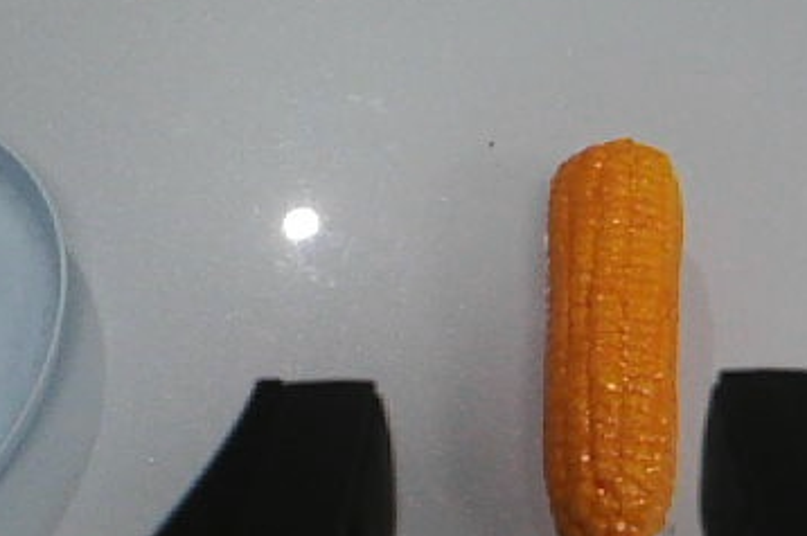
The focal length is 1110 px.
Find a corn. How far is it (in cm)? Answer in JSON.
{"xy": [614, 217], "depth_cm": 34.2}
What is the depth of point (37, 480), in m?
0.342
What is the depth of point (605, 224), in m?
0.341
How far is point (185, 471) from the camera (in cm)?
34.3
